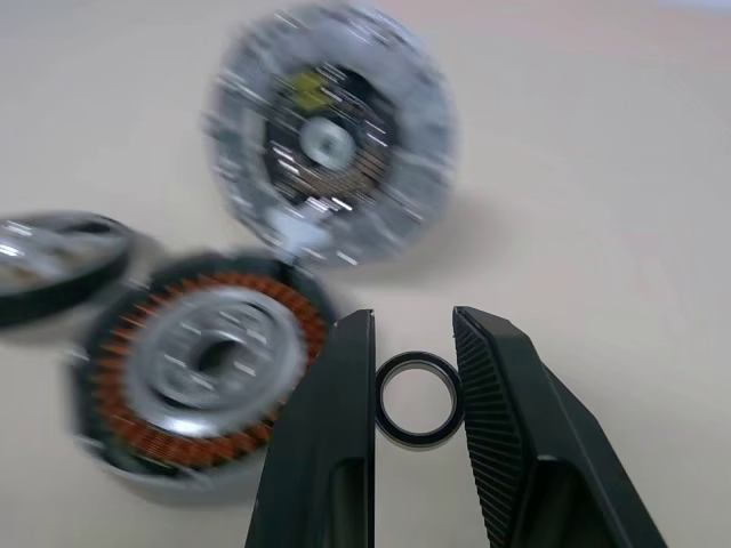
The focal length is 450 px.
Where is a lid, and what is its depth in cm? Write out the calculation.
Pixel: (331, 128)
Opposite edges: (211, 134), (451, 134)
Apparent span = 451 - 211 = 240 px
Real span ≈ 8.9 cm
Distance = focal length * real span / apparent span = 450 * 8.9 / 240 = 16.7 cm
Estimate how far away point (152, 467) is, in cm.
12.7
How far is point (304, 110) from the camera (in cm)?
16.2
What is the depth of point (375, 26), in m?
0.144
